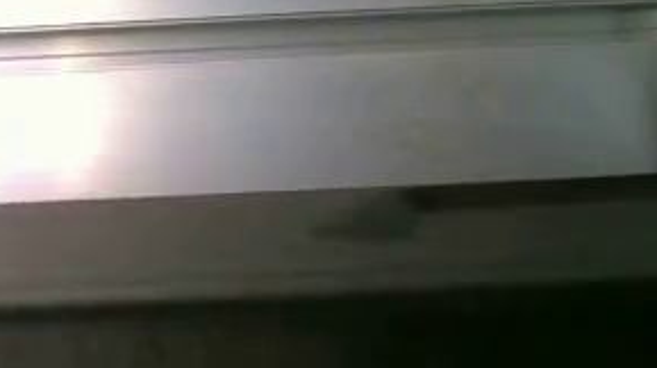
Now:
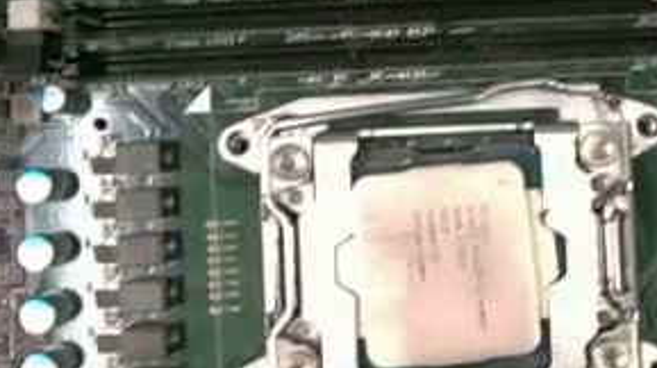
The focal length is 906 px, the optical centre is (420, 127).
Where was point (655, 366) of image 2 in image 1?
out of view
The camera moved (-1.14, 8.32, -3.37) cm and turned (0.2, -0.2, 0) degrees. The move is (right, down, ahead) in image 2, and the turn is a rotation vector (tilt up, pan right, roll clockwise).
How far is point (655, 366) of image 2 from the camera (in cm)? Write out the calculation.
Same point in image 1: out of view, so can't triangulate
Estimated depth: about 20.5 cm
